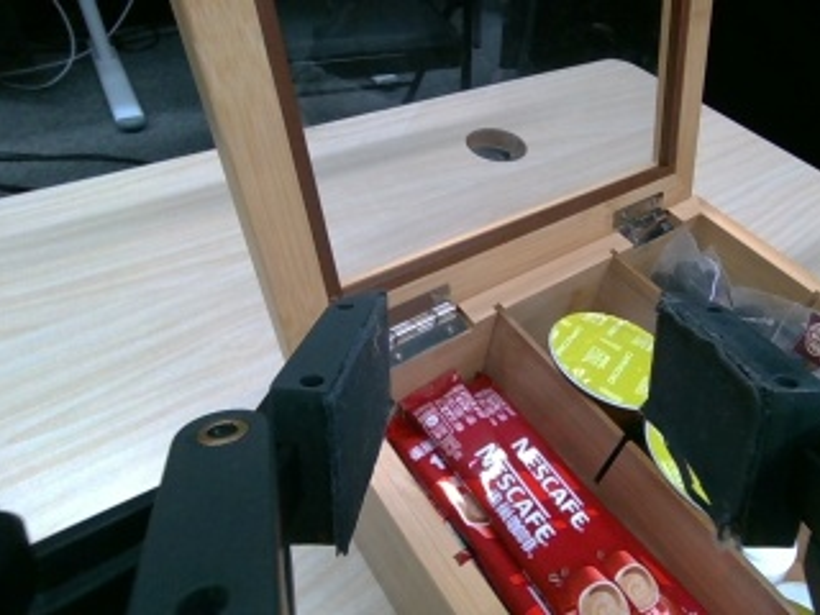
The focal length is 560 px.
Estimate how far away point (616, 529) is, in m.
0.193
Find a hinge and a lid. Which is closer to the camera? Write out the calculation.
Hinge: pixel (644, 224), depth ≈ 27.6 cm
Lid: pixel (483, 175), depth ≈ 22.2 cm
Compare the depths: 22.2 < 27.6
Closer: lid
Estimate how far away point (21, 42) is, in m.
1.362
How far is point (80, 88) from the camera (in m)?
1.570
